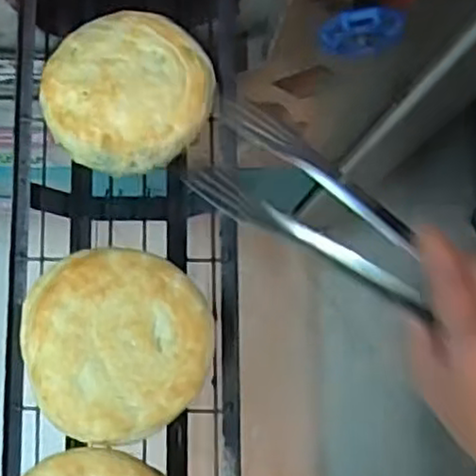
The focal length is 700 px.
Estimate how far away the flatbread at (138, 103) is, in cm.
47.6
